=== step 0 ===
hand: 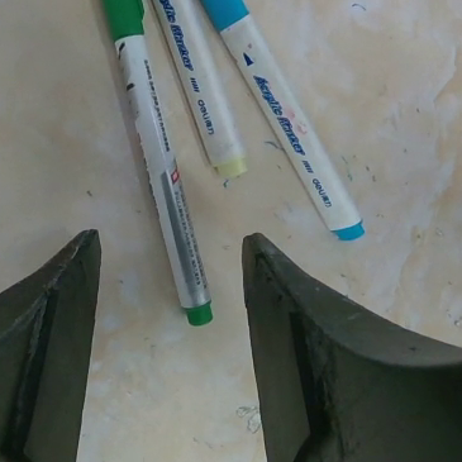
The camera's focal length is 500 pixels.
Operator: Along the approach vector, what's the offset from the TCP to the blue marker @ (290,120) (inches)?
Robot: About 2.0 inches
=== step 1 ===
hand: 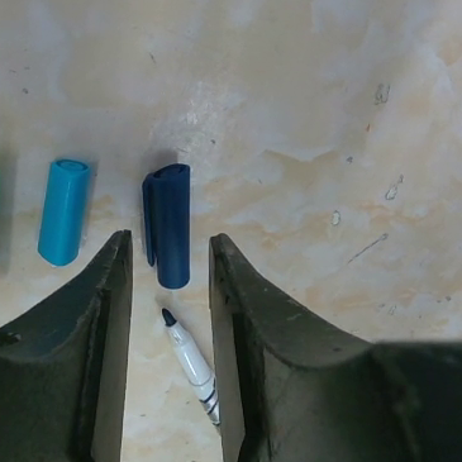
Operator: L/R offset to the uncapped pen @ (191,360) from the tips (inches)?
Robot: 0.3 inches right
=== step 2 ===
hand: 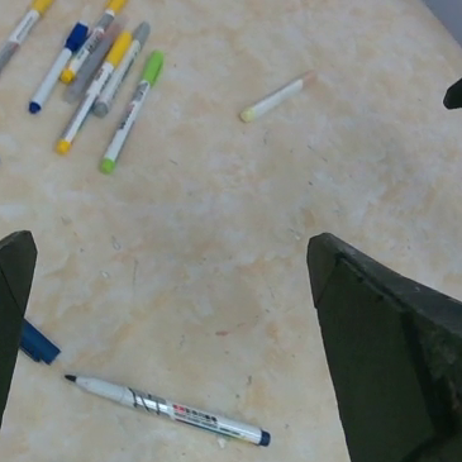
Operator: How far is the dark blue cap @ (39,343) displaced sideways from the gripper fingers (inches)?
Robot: 3.1 inches left
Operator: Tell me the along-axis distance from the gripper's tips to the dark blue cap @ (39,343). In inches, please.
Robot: About 1.3 inches
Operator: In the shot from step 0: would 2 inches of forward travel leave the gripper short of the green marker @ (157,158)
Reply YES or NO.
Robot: NO
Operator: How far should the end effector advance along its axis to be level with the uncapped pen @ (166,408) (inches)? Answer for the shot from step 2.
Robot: About 0.3 inches
